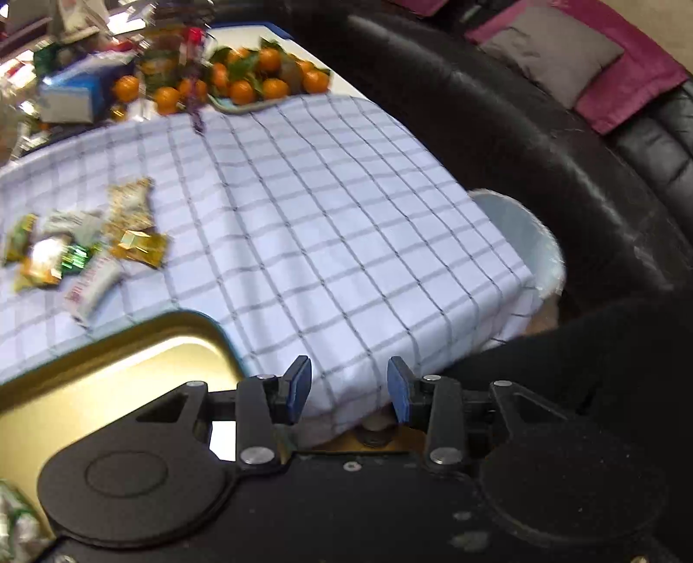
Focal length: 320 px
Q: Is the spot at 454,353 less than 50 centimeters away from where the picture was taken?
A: yes
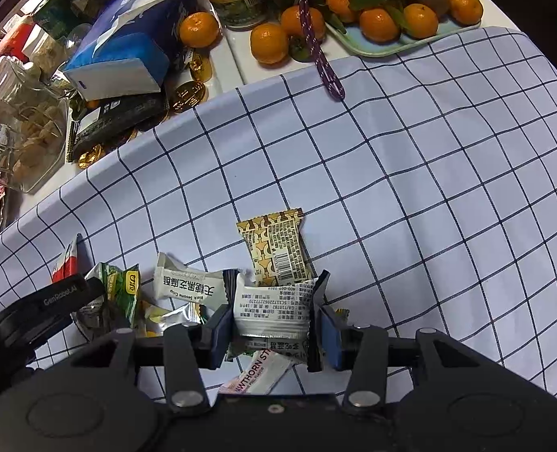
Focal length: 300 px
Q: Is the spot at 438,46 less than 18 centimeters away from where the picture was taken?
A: no
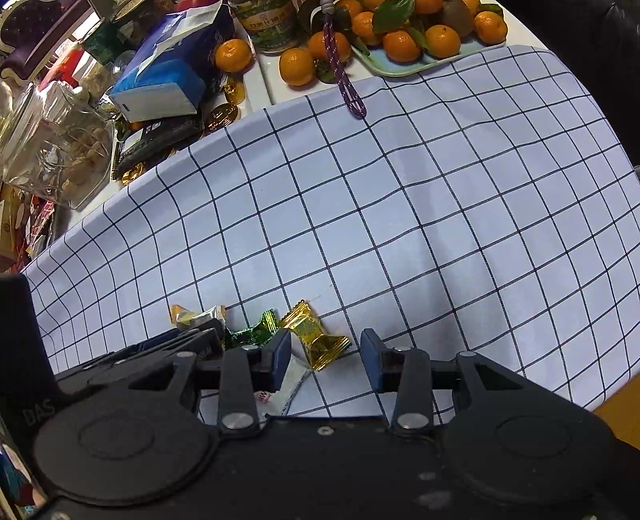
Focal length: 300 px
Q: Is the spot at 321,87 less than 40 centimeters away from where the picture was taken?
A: yes
